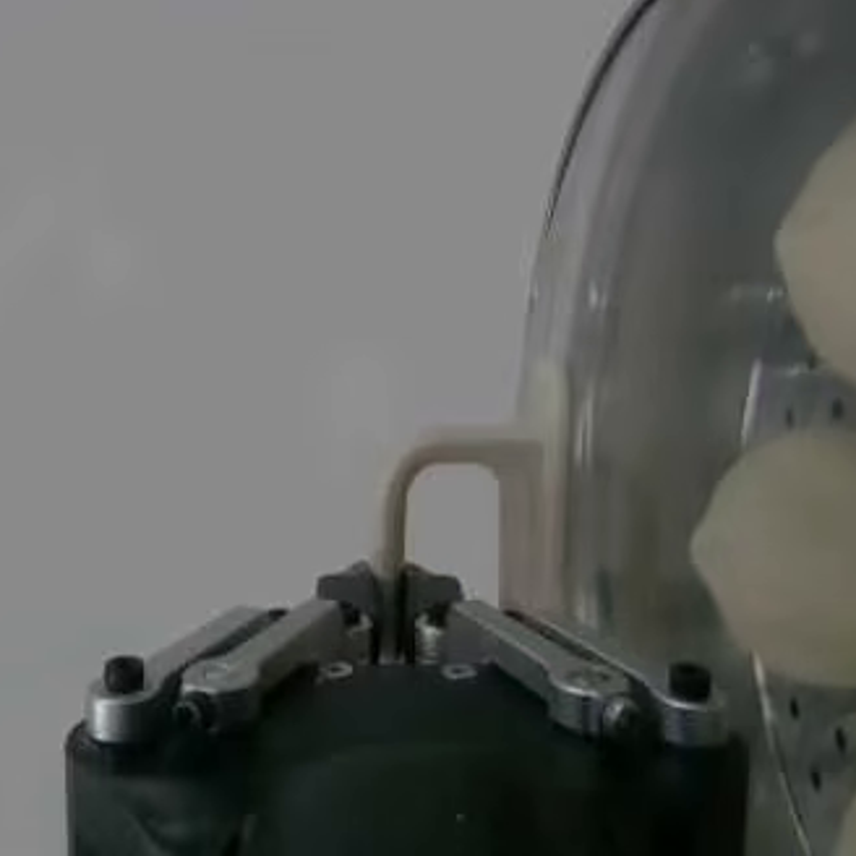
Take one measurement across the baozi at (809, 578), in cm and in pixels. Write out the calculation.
Actual size ≈ 7.2 cm
Endpoints: (809, 429), (809, 682)
Size in the image = 682 - 429 = 253 px
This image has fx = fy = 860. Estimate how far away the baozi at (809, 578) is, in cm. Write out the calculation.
Depth = focal length × actual size / size in the image = 860 × 7.2 / 253 = 24.5 cm
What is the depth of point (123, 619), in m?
0.517
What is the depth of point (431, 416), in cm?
51.3
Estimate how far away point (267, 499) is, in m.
0.512
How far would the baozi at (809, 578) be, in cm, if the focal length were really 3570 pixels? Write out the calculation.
Depth = focal length × actual size / size in the image = 3570 × 7.2 / 253 = 101.6 cm
